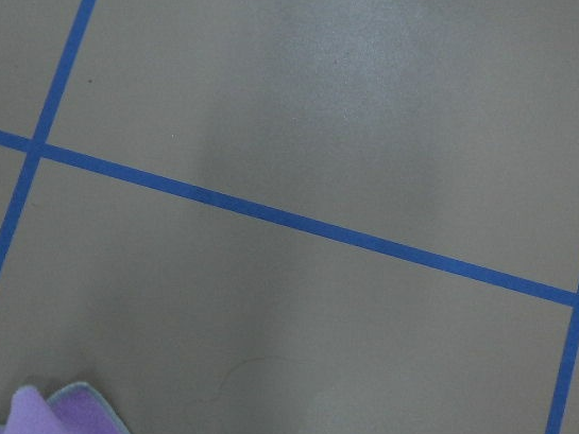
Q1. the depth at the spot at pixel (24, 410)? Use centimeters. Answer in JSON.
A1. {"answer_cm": 30.5}

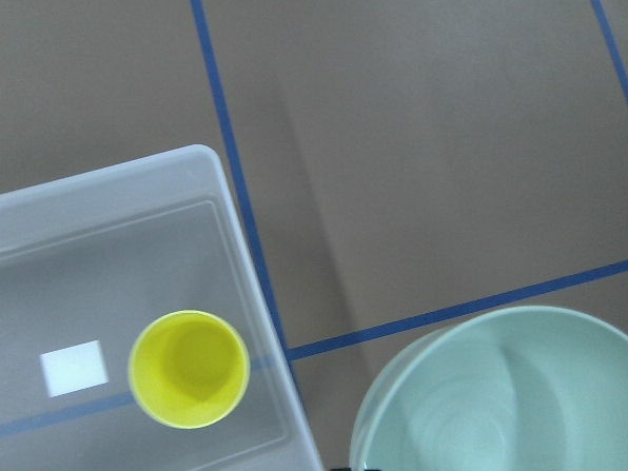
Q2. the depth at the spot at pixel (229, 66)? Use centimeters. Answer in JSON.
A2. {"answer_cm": 44.7}

